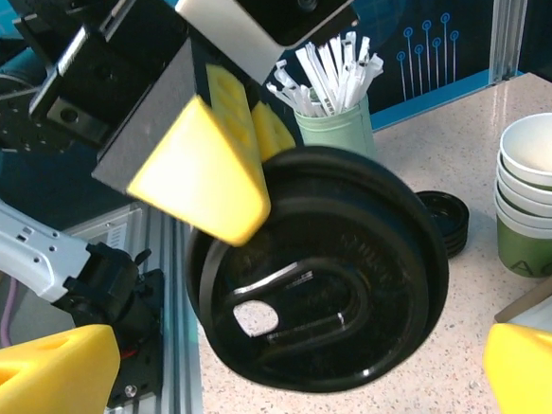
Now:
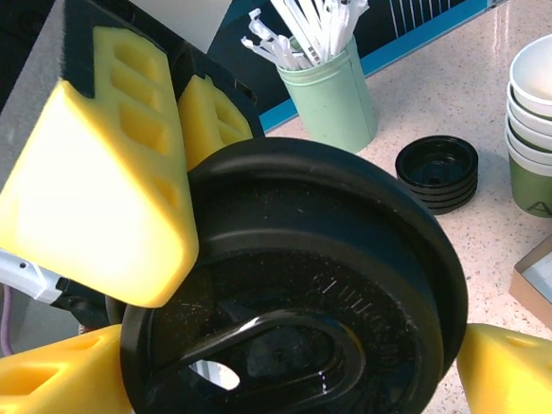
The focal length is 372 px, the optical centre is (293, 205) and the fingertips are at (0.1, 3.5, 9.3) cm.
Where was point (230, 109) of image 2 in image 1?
[282, 126]
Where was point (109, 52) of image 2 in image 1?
[214, 81]
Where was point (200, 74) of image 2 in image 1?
[263, 101]
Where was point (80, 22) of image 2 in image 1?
[199, 61]
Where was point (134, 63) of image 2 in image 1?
[226, 88]
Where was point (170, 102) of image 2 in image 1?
[248, 116]
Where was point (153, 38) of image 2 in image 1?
[234, 73]
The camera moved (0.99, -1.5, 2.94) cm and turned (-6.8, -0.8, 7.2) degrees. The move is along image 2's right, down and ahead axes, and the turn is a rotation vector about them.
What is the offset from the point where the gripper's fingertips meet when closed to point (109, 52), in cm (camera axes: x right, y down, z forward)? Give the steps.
In image 1: (214, 81)
Lens distortion: small
Without the rotation = (214, 81) rotated by (6.8, 0.8, -7.2) degrees = (197, 42)
Shift in x = 197 - 109 = 88 px
Pixels from centre = 197 - 293 = -96 px
Depth = (focal length × move right - pixels from centre × move ahead) / shift = (372 × 0.99 - (-96) × 2.94) / 88 = (368.28 - (-282.24)) / 88 = 650.52 / 88 = 7.4 cm
Right of the camera = (x - centre x) × depth / focal length = (109 - 293) × 7.4 / 372 = -3.7 cm
Down from the camera = (y - centre y) × depth / focal length = (52 - 205) × 7.4 / 372 = -3.0 cm
Offset = (right, down, depth) - fingertips = (-3.7, -3.0, 7.4) - (0.1, 3.5, 9.3) = (-3.8, -6.5, -1.9) cm
Between the fingers? no
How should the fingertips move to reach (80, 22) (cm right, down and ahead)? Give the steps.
In image 1: (199, 61)
Lens distortion: small
Without the rotation = (199, 61) rotated by (6.8, 0.8, -7.2) degrees = (179, 22)
Shift in x = 179 - 80 = 99 px
Pixels from centre = 179 - 293 = -114 px
Depth = (focal length × move right - pixels from centre × move ahead) / shift = (372 × 0.99 - (-114) × 2.94) / 99 = (368.28 - (-335.16)) / 99 = 703.44 / 99 = 7.1 cm
Right of the camera = (x - centre x) × depth / focal length = (80 - 293) × 7.1 / 372 = -4.1 cm
Down from the camera = (y - centre y) × depth / focal length = (22 - 205) × 7.1 / 372 = -3.5 cm
Offset = (right, down, depth) - fingertips = (-4.1, -3.5, 7.1) - (0.1, 3.5, 9.3) = (-4.2, -7.0, -2.2) cm
Between the fingers? no
